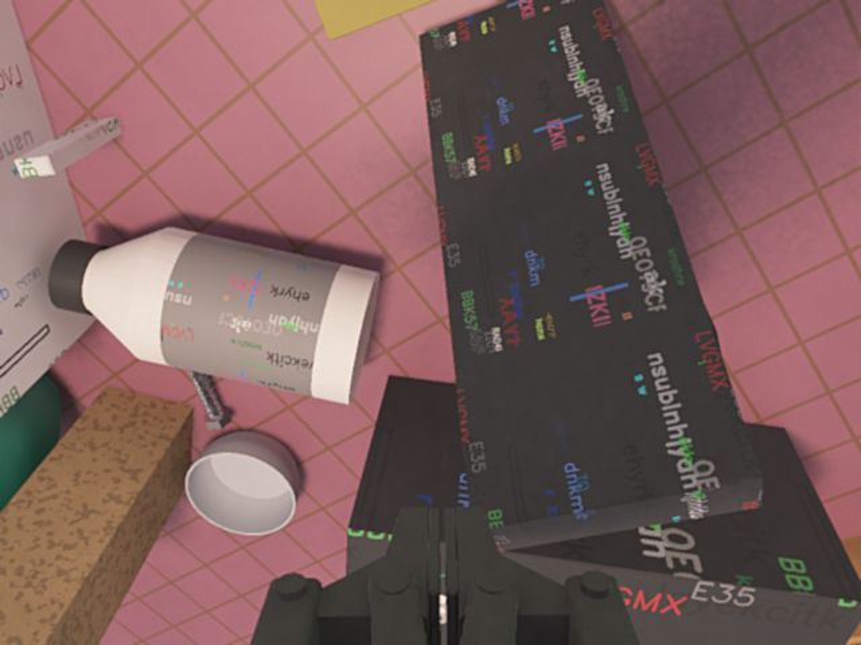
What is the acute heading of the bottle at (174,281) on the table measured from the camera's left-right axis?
Approx. 11°
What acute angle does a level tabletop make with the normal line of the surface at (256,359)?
Approx. 87°
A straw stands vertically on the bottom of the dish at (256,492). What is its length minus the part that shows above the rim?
Approx. 0.021 m
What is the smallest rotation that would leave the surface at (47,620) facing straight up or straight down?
Approx. 90°
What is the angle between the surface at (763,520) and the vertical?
Approx. 0°
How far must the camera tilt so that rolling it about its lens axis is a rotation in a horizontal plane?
Approx. 32°
